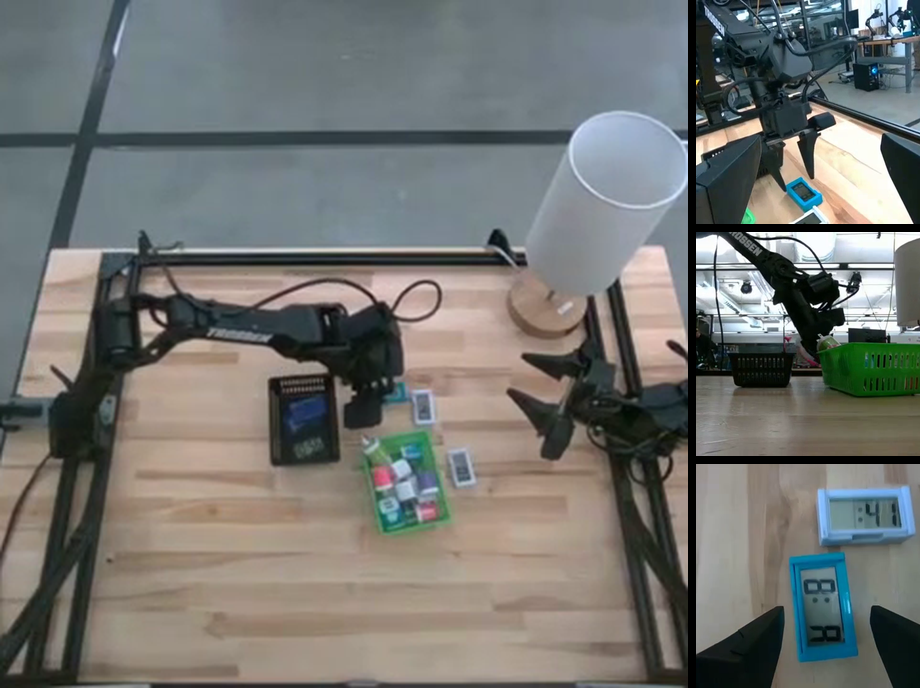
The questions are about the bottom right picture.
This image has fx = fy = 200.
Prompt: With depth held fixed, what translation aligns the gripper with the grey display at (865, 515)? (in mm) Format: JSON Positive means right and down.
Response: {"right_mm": 26, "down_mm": -49}

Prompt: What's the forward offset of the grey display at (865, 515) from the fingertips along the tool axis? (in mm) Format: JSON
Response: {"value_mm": 41}

